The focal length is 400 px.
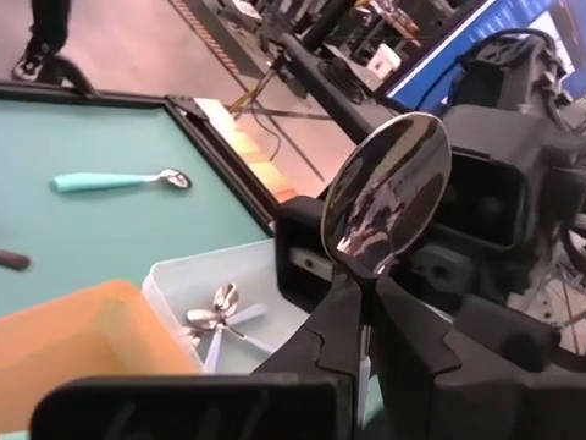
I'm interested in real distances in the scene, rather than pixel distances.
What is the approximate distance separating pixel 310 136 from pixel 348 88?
2612 millimetres

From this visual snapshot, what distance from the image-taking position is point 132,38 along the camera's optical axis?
2852mm

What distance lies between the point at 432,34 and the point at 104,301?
673mm

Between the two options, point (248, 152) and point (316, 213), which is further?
point (248, 152)

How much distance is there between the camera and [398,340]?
0.073 metres

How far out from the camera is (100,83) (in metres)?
2.283

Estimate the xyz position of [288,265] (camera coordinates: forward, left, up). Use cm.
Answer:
(21.4, 0.2, -2.5)

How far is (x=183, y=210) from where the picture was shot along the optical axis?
575mm

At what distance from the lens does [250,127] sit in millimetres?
2995

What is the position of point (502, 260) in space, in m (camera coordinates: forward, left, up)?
(0.162, -0.090, -0.018)

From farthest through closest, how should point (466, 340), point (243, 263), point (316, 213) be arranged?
point (243, 263) > point (316, 213) > point (466, 340)

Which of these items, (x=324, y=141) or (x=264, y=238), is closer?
(x=264, y=238)

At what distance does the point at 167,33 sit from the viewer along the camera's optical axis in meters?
3.272

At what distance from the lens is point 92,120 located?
22.84 inches

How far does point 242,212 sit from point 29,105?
309mm

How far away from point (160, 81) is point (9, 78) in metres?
2.351

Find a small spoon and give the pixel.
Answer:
(386, 183)

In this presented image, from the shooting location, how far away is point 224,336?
46.4cm
